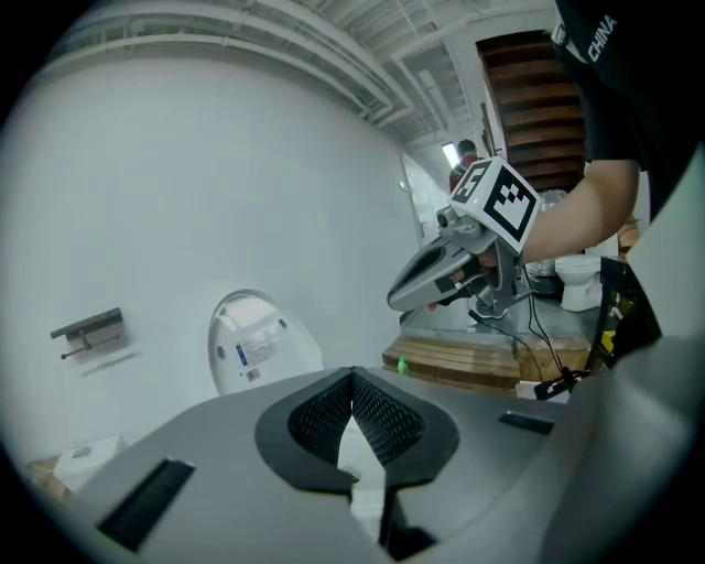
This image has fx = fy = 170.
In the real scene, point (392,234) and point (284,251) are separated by one hundred twelve centimetres, point to point.
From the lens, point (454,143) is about two hundred five centimetres away.
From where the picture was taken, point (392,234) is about one hundred fifty-seven centimetres away.
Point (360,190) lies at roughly one hundred twenty-five centimetres from the camera.
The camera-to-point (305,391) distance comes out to eight centimetres.
